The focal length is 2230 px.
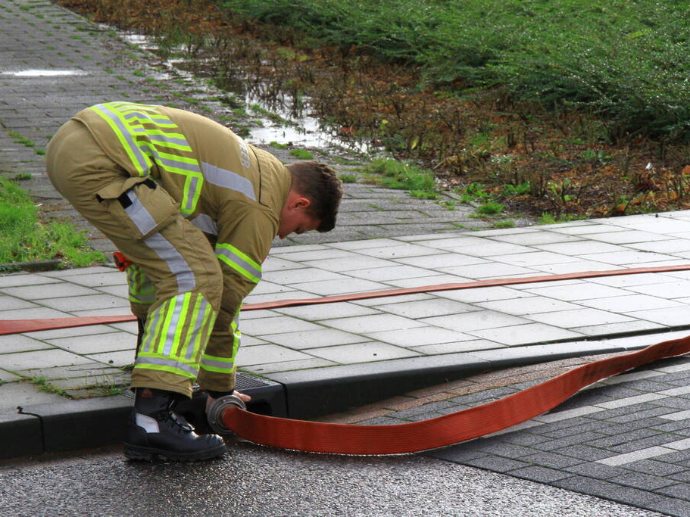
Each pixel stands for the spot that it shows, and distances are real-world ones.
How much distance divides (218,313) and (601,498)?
1.92 meters

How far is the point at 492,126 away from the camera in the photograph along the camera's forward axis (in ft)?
82.3

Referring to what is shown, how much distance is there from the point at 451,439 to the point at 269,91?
21.3 meters

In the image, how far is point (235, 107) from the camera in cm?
2819

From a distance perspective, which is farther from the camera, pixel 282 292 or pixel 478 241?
pixel 478 241

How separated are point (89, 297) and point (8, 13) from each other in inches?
1267

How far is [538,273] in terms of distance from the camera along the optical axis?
13.9 metres

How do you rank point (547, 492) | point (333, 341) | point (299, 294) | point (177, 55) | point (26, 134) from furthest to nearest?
point (177, 55)
point (26, 134)
point (299, 294)
point (333, 341)
point (547, 492)

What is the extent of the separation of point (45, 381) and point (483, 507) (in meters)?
2.70

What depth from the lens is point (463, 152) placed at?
2242cm

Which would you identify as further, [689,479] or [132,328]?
[132,328]

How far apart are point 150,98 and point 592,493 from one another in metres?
21.0

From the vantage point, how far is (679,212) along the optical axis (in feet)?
58.8

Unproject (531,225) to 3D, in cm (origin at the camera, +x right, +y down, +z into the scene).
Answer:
(145, -25, 1733)

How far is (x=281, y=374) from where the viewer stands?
9.56 metres

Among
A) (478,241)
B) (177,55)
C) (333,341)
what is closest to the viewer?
(333,341)

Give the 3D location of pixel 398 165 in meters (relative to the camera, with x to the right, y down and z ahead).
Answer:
(0.52, -0.91, 21.75)

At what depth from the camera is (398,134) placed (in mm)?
24689

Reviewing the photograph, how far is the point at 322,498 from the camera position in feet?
24.4

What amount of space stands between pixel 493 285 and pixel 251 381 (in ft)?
13.6

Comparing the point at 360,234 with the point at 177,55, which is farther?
the point at 177,55

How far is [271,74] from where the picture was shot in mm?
32467

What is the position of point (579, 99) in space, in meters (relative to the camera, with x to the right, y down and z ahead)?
(2.66, -1.81, 25.44)
